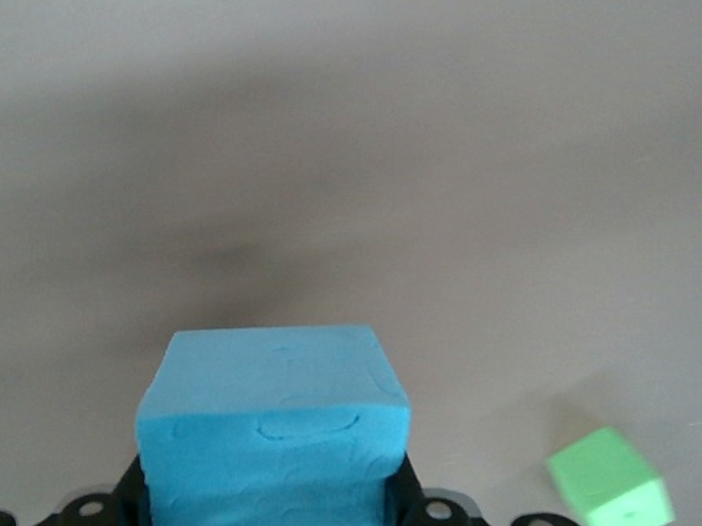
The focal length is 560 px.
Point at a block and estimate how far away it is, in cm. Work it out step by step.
Pixel: (603, 477)
Edge pixels: (574, 509), (651, 466)
Span in pixels = sqrt((651 - 574)**2 + (509 - 466)**2) = 88 px
True span ~ 6.9 cm
Distance from the camera = focal length * true span / span in pixels = 560 * 6.9 / 88 = 43.9 cm
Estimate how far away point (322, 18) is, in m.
0.298
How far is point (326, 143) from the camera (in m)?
0.327
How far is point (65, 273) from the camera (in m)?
0.327
